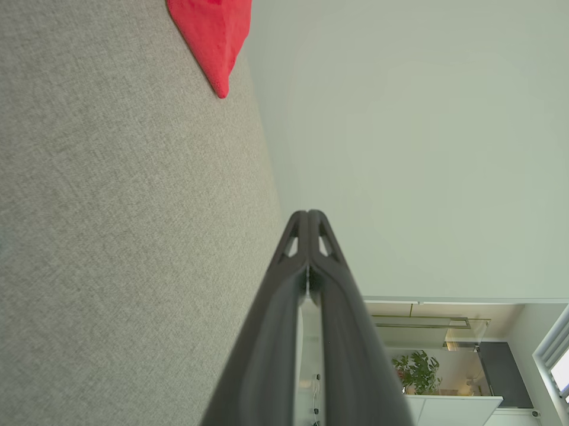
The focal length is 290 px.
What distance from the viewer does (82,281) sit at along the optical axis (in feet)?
0.47

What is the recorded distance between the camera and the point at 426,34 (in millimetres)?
551

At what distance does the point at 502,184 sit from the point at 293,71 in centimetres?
58.3

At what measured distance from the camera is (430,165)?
69.7 centimetres

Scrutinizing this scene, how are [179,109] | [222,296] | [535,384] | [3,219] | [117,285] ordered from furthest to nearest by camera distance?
[535,384]
[222,296]
[179,109]
[117,285]
[3,219]

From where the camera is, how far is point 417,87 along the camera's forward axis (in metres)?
0.61

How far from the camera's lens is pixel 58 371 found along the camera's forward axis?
13.8cm

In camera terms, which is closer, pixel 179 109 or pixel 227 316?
pixel 179 109

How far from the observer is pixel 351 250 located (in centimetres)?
89.1

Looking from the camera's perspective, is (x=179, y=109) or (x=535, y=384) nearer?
(x=179, y=109)

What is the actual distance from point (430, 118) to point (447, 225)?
12.26 inches

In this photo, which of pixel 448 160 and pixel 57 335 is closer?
pixel 57 335

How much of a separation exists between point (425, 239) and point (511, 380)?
3.27m

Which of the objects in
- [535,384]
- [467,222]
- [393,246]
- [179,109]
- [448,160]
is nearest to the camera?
[179,109]

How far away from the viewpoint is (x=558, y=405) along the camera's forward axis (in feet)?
7.61

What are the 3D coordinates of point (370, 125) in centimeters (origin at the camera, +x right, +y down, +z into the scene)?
(20.8, -21.1, 67.6)

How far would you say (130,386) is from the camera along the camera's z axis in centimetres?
17.6

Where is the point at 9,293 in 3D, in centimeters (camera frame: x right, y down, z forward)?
(-11.1, 3.3, 11.7)

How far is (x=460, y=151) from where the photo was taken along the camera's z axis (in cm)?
66.3

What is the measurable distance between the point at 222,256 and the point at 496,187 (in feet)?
2.40

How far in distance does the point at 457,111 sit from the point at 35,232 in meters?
0.74

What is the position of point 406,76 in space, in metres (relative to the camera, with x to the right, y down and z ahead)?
(0.266, -0.298, 0.601)

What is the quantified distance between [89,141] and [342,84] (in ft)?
1.98
